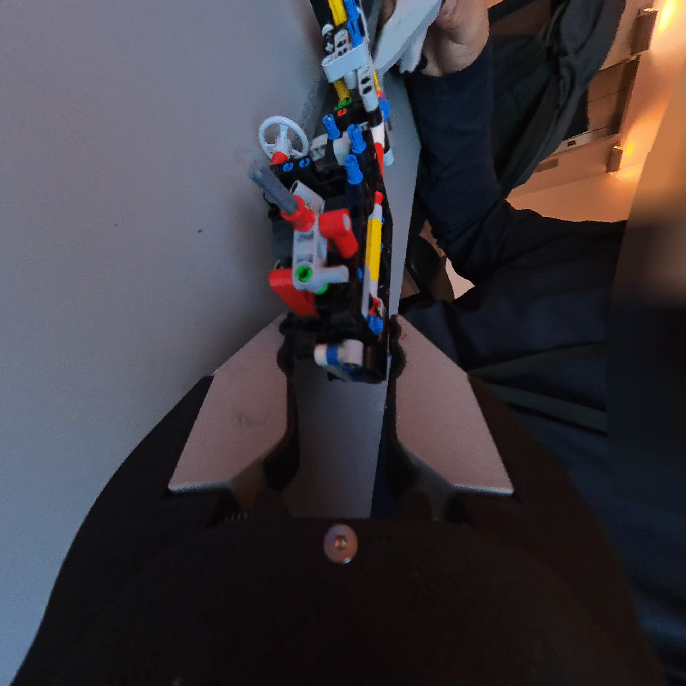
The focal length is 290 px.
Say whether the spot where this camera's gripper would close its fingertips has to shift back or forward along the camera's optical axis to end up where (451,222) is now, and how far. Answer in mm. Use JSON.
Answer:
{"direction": "forward", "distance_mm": 287}

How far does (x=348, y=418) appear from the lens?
0.201m

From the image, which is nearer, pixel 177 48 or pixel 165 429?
pixel 165 429

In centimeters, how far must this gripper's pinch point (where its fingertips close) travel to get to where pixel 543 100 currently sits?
109.0

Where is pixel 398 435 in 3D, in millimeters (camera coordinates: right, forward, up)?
(14, 73, -24)

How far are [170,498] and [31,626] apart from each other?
58 millimetres

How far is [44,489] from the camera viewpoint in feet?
0.247

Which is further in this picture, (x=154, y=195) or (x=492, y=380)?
(x=492, y=380)

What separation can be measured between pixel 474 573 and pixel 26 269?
0.396 ft

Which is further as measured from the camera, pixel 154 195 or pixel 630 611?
pixel 154 195

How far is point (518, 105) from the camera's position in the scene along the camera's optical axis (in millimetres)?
836

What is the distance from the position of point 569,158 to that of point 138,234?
639.4cm

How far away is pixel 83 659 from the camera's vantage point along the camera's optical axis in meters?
0.038

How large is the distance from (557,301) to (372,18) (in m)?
0.296

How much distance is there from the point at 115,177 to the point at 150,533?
0.338 feet

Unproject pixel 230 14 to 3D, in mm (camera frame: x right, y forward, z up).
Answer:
(-51, 132, 151)

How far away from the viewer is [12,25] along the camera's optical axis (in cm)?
7.4

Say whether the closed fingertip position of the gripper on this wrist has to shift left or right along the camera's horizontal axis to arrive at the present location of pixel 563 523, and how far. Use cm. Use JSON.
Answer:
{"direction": "right", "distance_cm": 4.3}

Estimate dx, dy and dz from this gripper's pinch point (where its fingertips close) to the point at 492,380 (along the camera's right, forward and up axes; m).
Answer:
(0.155, 0.147, -0.054)

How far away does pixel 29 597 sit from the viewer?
72mm

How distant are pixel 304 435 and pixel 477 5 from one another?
36.2 centimetres

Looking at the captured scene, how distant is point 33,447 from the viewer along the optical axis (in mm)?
74

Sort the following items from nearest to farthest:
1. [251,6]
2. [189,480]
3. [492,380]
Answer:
[189,480]
[251,6]
[492,380]

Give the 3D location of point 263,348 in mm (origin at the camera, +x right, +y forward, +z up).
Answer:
(-29, 106, -2)

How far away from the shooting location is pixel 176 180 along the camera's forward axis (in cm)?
10.8

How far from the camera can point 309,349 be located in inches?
4.31

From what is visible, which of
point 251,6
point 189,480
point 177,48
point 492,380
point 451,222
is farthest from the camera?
point 451,222
